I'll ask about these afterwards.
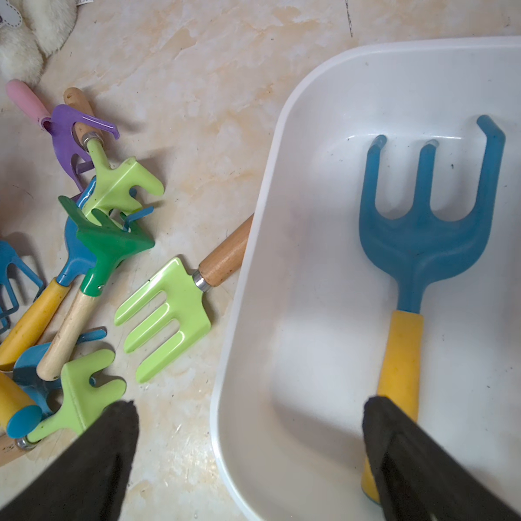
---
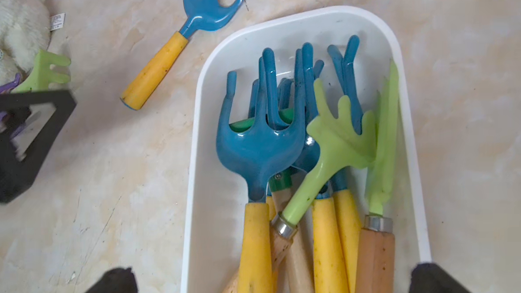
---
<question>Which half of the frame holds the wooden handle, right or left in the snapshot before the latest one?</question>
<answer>Left</answer>
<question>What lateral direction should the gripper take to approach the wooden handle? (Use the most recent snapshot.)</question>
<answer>Right</answer>
